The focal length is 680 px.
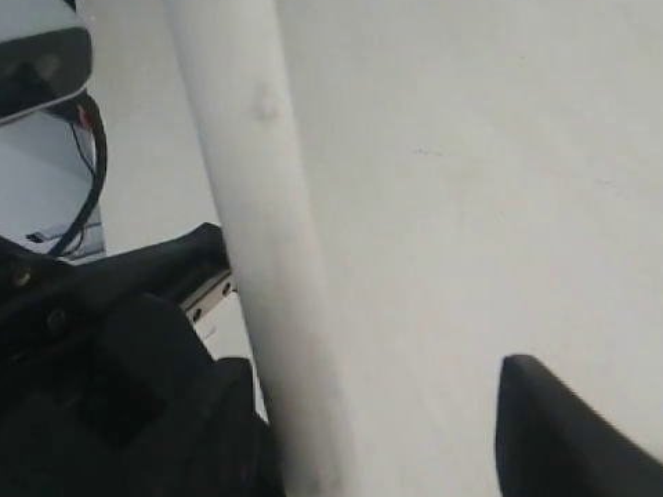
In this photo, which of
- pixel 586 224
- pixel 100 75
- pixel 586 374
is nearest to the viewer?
pixel 586 374

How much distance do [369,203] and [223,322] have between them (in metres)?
0.128

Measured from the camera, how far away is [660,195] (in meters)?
0.352

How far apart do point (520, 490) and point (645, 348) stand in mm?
250

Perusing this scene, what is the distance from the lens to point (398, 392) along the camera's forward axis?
1.244 ft

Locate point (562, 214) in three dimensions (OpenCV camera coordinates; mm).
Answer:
(130, -19, 375)

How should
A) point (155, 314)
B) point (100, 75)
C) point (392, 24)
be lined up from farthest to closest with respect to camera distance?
point (100, 75) > point (392, 24) > point (155, 314)

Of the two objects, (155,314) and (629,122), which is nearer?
(155,314)

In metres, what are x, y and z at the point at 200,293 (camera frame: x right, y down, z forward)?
(-0.030, 0.010, 0.160)

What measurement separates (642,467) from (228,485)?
0.186ft

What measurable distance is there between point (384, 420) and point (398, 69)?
0.255m

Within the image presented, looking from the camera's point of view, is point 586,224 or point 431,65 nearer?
point 586,224

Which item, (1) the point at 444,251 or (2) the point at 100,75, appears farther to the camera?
(2) the point at 100,75

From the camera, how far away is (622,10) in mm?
416

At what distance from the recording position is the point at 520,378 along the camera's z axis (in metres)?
0.105

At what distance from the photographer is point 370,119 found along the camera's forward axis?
0.486 m

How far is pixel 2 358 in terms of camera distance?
5.23 inches

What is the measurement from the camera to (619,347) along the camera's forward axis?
0.329 m

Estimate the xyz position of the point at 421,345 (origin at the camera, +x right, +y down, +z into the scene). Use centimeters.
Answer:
(5.1, 5.5, 38.5)

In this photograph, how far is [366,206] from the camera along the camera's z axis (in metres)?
0.452

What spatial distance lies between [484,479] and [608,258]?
0.129m

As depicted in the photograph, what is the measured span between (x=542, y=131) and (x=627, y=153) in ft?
0.178

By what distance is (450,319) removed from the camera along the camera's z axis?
38.2 centimetres
